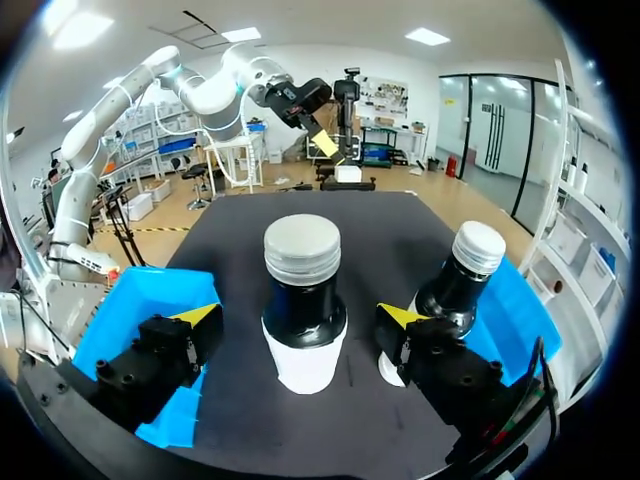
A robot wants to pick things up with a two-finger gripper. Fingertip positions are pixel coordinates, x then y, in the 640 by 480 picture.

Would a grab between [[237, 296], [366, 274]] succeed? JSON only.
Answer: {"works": true}

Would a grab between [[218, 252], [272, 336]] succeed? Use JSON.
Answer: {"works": false, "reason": "slips"}

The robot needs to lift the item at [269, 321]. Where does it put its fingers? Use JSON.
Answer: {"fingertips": [[249, 286], [356, 285]]}

